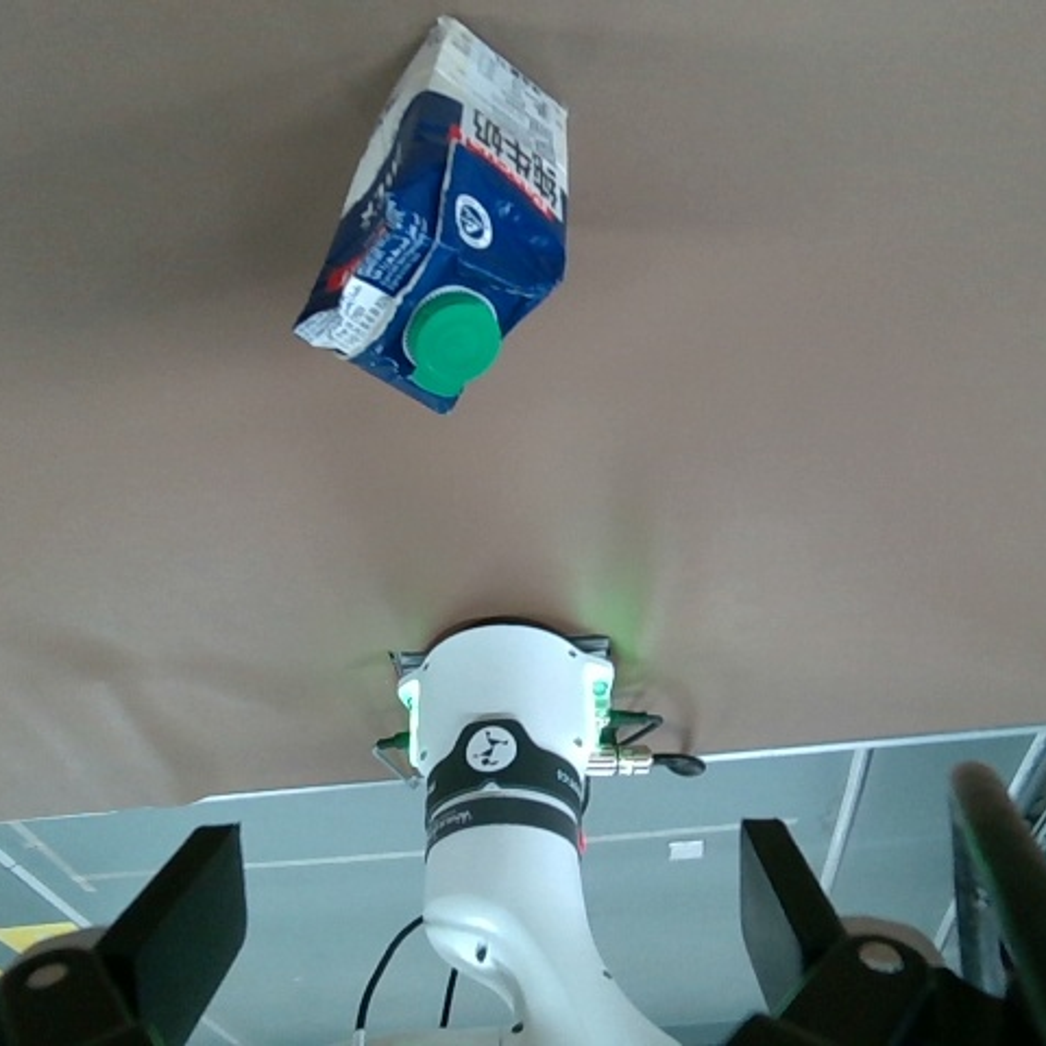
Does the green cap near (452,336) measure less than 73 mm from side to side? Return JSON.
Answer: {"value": true}
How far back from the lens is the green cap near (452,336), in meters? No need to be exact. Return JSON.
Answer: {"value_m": 0.29}
